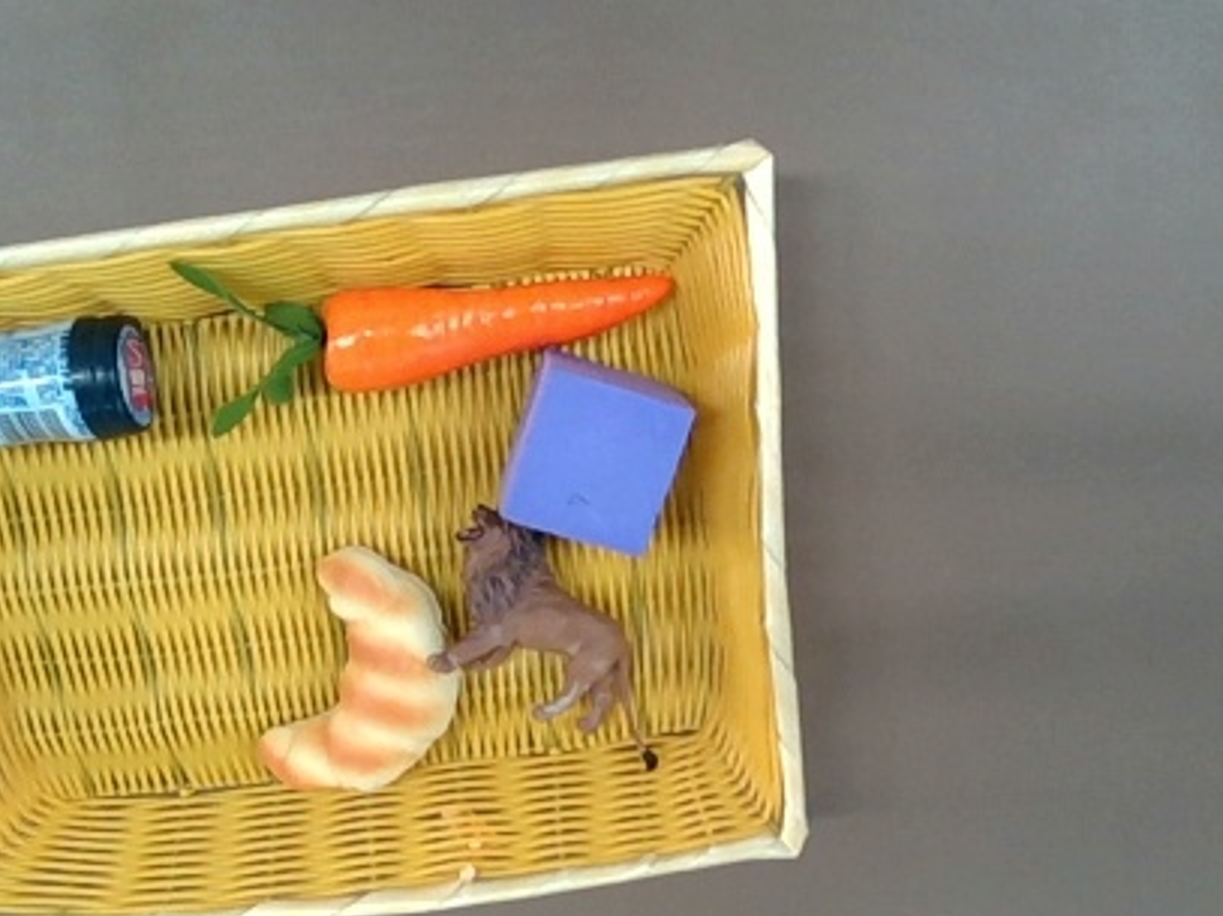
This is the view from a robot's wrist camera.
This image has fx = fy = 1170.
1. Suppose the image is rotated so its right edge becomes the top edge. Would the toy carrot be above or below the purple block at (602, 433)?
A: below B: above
A
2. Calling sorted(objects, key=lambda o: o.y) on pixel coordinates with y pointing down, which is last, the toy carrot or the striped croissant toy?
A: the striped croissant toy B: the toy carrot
A
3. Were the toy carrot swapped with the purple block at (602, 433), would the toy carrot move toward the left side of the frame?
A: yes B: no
B
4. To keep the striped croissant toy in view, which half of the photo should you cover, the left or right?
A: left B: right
B
